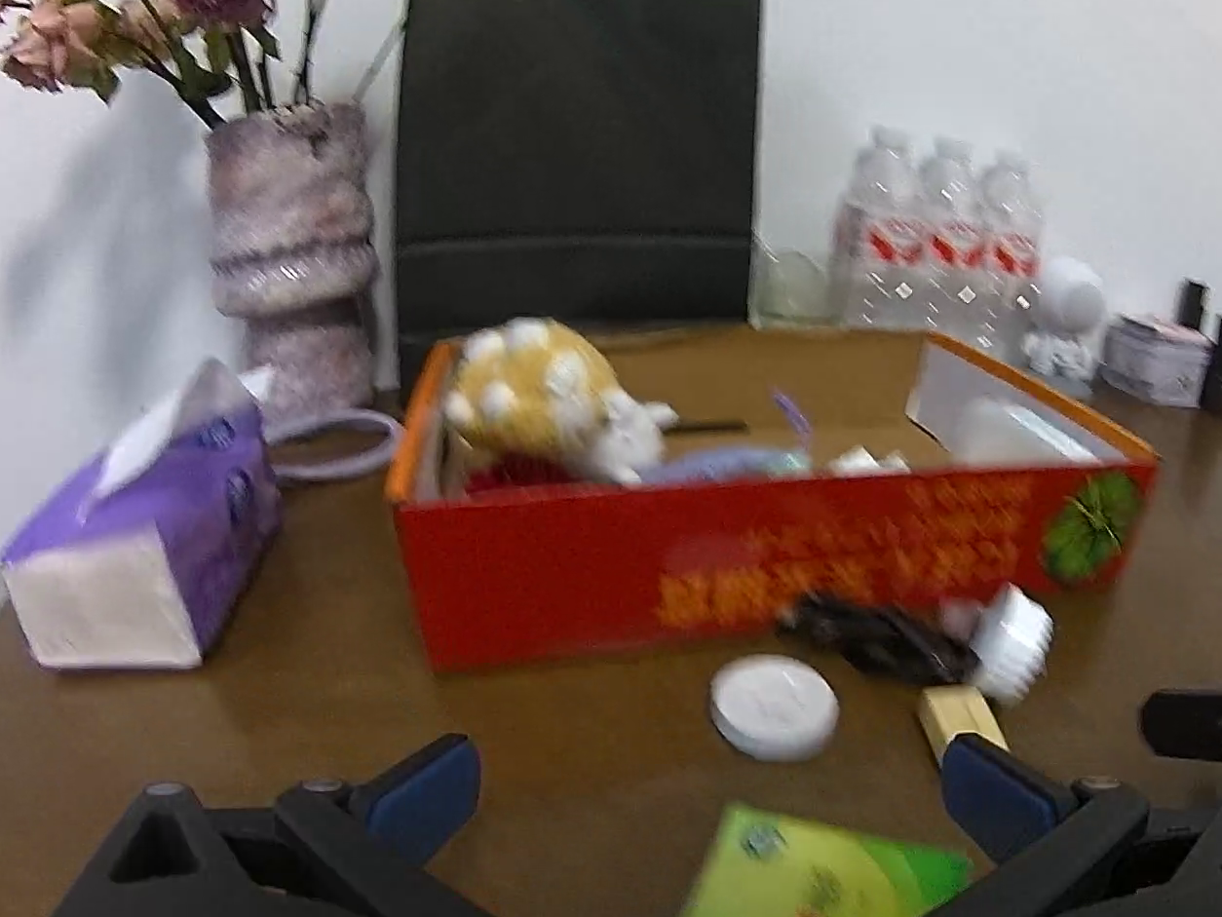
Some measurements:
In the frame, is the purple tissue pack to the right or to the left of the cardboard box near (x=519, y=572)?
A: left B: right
A
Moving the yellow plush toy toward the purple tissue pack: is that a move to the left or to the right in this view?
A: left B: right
A
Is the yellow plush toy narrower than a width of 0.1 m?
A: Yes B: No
A
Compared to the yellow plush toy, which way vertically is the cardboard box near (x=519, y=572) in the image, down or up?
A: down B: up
A
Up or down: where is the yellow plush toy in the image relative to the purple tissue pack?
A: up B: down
A
